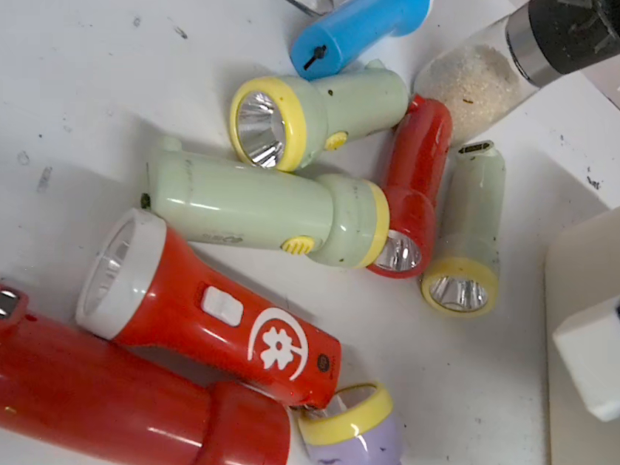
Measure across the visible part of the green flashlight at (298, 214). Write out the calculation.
Real size ≈ 11.8 cm
Opposite edges: (148, 181), (387, 234)
Apparent size = √((387 − 148)² + (234 − 181)²) = 245 px
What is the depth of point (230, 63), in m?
0.278
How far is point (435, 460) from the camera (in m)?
0.301
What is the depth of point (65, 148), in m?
0.215
